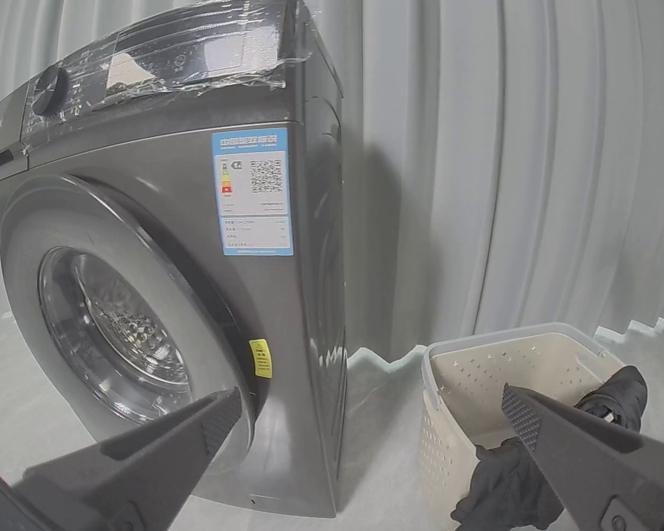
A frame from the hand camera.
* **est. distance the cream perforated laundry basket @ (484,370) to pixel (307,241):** 0.51m
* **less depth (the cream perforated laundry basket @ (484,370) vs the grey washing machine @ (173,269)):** The grey washing machine
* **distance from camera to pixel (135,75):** 0.20m
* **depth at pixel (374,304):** 0.89m
